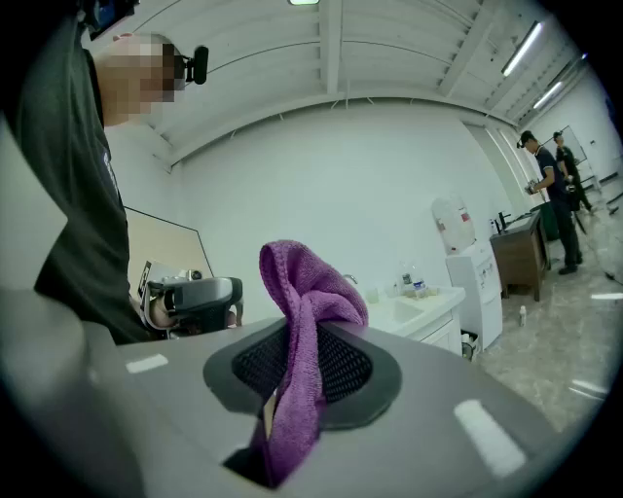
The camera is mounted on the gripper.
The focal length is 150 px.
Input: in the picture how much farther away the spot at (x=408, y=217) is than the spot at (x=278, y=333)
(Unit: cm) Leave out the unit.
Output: 100.3
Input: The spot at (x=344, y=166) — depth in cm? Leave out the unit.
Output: 119.7
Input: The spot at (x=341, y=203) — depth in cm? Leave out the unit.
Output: 114.6
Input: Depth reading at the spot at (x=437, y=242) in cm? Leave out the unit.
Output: 102.9
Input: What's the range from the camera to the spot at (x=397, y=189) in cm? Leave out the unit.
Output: 113.2
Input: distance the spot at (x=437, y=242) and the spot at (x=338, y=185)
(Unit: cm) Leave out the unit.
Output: 98.8
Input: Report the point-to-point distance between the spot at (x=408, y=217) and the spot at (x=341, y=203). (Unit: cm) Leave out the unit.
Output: 58.1
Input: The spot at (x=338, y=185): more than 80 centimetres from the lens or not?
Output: Yes.
